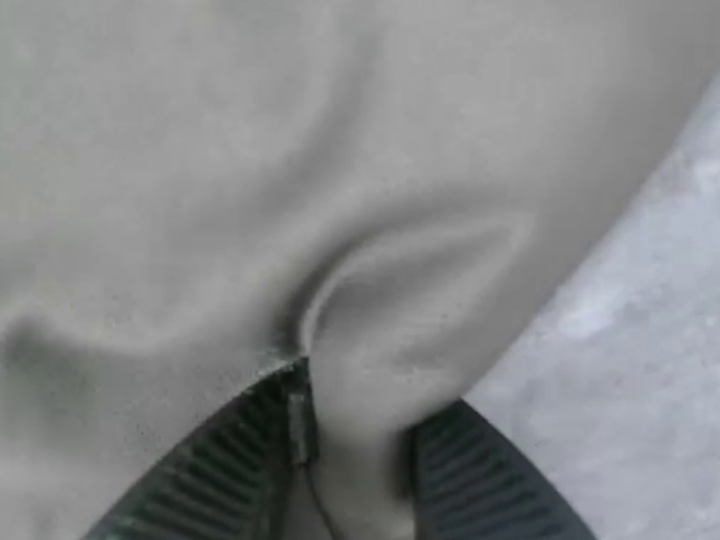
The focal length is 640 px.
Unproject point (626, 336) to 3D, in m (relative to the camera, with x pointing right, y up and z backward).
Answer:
(0.056, -0.014, -0.134)

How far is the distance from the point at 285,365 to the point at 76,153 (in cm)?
5.5

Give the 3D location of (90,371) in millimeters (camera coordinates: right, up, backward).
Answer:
(-53, -20, -131)

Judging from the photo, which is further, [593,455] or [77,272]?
[593,455]

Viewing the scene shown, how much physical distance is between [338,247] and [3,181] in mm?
62

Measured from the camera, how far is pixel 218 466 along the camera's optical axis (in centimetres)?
9.8

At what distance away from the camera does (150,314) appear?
0.413 ft

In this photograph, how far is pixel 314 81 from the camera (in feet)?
0.36

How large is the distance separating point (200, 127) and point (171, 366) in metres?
0.05

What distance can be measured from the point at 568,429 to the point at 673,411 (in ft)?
0.08

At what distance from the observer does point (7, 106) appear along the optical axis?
0.379 feet

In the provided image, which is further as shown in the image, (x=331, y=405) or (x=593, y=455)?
(x=593, y=455)

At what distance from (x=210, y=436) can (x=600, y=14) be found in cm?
9.3

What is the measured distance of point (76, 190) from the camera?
0.393 ft

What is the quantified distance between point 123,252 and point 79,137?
0.072 feet

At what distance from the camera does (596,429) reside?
144 millimetres

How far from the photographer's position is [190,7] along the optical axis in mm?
109

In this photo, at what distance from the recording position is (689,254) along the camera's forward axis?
127 millimetres

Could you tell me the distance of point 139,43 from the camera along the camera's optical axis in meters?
0.11

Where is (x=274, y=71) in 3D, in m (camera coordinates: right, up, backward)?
(-0.015, 0.034, -0.111)

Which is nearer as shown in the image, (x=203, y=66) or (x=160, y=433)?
(x=203, y=66)
